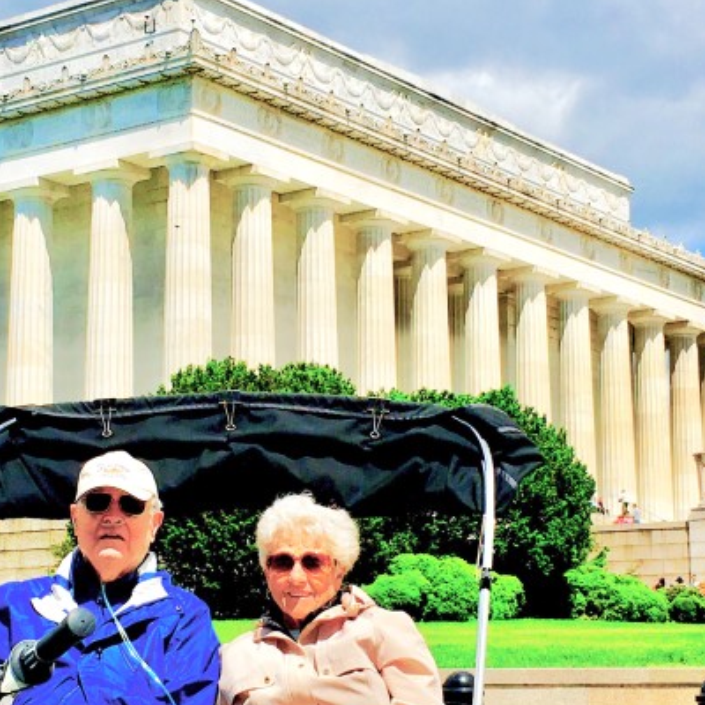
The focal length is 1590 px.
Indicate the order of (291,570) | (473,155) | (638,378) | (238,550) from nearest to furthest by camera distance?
(291,570), (238,550), (473,155), (638,378)

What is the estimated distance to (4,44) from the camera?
5607 cm

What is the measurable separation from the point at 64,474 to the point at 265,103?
4240 cm

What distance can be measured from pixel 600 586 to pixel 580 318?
28.8 m

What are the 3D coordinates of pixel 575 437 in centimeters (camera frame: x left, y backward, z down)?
(-927, -6648, 357)

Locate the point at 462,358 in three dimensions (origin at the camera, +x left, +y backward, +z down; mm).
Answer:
(-4461, -64697, 257)

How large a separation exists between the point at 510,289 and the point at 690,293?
1215cm

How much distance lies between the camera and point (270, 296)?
165ft

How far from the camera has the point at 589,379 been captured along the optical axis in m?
66.5

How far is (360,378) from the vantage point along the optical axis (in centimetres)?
5477

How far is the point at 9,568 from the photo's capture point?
4090 cm

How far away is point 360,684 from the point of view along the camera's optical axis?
668cm

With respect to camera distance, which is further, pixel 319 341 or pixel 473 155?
pixel 473 155

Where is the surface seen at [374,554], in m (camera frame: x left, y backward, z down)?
(-0.49, -35.34, 4.50)

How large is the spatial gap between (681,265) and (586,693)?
58.4 meters

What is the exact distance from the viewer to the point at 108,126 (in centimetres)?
4941

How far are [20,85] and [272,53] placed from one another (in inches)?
344

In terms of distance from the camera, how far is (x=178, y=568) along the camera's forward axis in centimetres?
3215

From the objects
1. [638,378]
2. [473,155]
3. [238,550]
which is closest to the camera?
[238,550]

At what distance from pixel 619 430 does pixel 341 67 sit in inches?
858

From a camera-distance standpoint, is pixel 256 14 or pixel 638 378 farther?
pixel 638 378

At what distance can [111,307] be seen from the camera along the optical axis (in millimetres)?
49210

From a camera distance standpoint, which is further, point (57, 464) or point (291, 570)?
point (57, 464)
